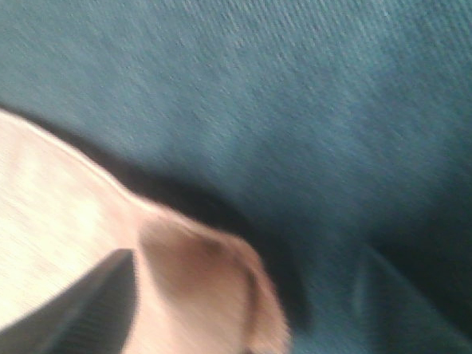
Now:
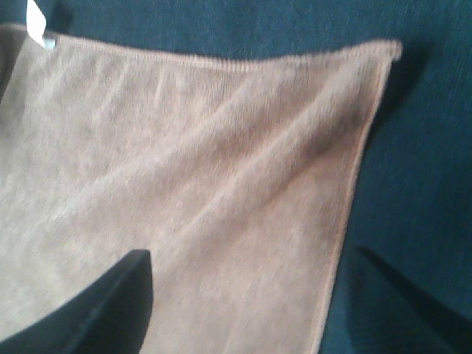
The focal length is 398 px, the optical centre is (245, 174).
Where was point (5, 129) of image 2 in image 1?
out of view
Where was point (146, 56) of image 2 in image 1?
[8, 117]
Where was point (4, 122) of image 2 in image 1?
out of view
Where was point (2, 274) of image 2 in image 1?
out of view
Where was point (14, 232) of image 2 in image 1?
out of view
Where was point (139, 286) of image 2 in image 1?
on the gripper
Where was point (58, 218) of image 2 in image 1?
out of view
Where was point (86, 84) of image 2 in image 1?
out of view
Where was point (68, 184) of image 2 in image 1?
out of view
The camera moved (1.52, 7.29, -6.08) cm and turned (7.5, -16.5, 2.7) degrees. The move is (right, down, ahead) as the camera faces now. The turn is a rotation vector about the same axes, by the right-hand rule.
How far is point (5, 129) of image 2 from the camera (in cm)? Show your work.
Same point in image 1: out of view, so can't triangulate
Depth by eye ≈ 33.5 cm
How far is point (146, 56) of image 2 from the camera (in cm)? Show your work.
Same point in image 1: (8, 117)
Lens distortion: small
Corrected for the turn = (8, 117) rotated by (-7.5, 16.5, -2.7) degrees = (144, 181)
Parallax in y = 181 - 56 = 125 px
Pixels from centre = 181 - 174 = 7 px
Depth = (focal length × move down - pixels from centre × move ahead) / parallax = (398 × 7.29 - 7 × (-6.08)) / 125 = (2901.42 - (-42.56)) / 125 = 2943.98 / 125 = 23.6 cm
